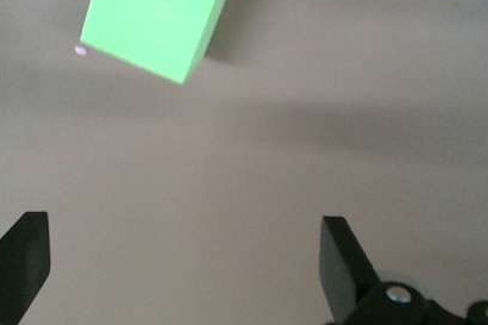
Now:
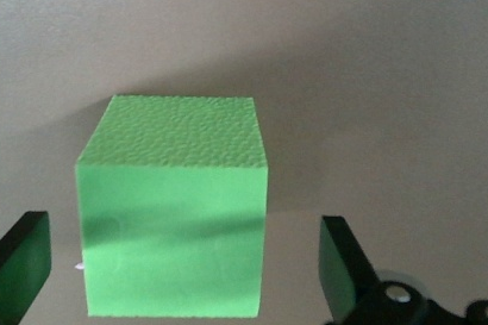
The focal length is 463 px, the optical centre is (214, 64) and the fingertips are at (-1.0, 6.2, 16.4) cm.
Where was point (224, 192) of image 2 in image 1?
out of view
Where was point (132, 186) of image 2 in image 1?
out of view
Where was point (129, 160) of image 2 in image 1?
out of view
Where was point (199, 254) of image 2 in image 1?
[160, 17]
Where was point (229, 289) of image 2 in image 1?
[170, 50]
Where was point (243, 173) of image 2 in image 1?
out of view
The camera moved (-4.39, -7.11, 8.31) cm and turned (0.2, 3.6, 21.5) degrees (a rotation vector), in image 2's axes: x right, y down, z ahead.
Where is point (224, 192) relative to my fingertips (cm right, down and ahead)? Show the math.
In image 1: out of view, so can't triangulate
Depth by eye ≈ 14.6 cm
Right of the camera = (x - centre x) * depth / focal length = (224 - 214) * 14.6 / 463 = 0.3 cm
Down from the camera = (y - centre y) * depth / focal length = (192 - 64) * 14.6 / 463 = 4.0 cm
From the fingertips = (right, down, depth) - fingertips = (0.3, 4.0, 14.6) - (-1.0, 6.2, 16.4) = (1.3, -2.2, -1.8) cm
Between the fingers? no
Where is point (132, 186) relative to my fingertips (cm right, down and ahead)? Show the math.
In image 1: out of view, so can't triangulate
Depth by eye ≈ 14.5 cm
Right of the camera = (x - centre x) * depth / focal length = (132 - 214) * 14.5 / 463 = -2.6 cm
Down from the camera = (y - centre y) * depth / focal length = (186 - 64) * 14.5 / 463 = 3.8 cm
From the fingertips = (right, down, depth) - fingertips = (-2.6, 3.8, 14.5) - (-1.0, 6.2, 16.4) = (-1.6, -2.4, -1.9) cm
Between the fingers? no
